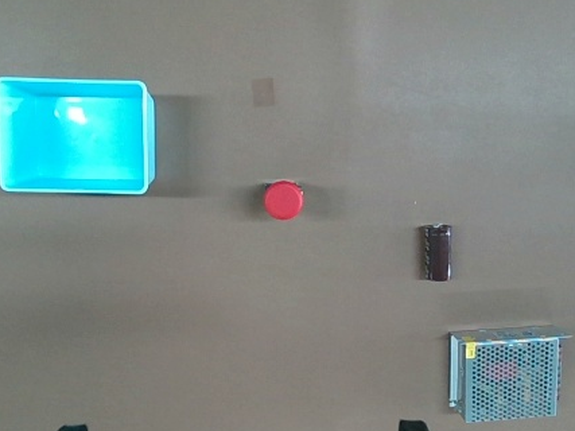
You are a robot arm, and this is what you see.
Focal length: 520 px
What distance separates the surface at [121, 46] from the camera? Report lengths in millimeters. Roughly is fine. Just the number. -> 565
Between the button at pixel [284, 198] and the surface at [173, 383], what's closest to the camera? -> button at pixel [284, 198]
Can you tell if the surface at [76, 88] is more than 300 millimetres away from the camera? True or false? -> true
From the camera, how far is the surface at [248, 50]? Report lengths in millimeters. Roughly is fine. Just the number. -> 572
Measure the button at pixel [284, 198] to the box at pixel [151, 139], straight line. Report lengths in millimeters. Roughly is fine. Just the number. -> 157
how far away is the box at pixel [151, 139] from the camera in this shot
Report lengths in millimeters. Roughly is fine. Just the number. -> 553
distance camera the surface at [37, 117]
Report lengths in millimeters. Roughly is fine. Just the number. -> 571
